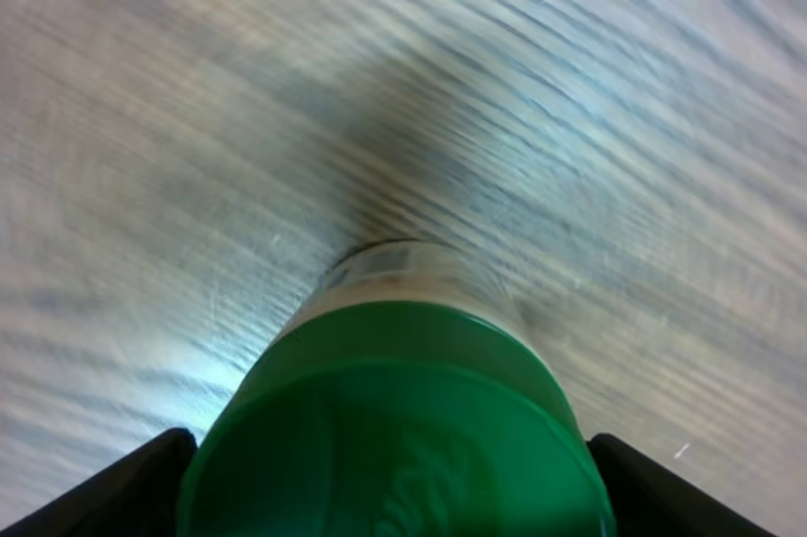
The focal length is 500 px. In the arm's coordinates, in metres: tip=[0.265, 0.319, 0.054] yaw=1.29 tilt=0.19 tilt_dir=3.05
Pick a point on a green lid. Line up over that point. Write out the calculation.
Green lid: pixel (393, 442)
Where the gripper would land: (402, 337)
Offset right in the image ≈ 0.001 m
Offset up in the image ≈ 0.020 m, after correcting for the viewing angle (in raw pixels, the point is below the landing spot)
Image right, in the arm's axes = (cos(yaw), sin(yaw)) = (cos(1.29), sin(1.29)) = (0.277, 0.961)
Image up, in the arm's axes = (-sin(yaw), cos(yaw)) = (-0.961, 0.277)
Move = offset right · image right + offset up · image up = 0.001 · (0.277, 0.961) + 0.020 · (-0.961, 0.277) = (-0.019, 0.007) m
Target = tip + move = (0.265, 0.319) + (-0.019, 0.007) = (0.246, 0.326) m
Length of the move = √((-0.019)² + 0.007²) = 0.02025 m
Lined up to begin with (within 0.02 m)? 0.02025 ≥ 0.02, so no
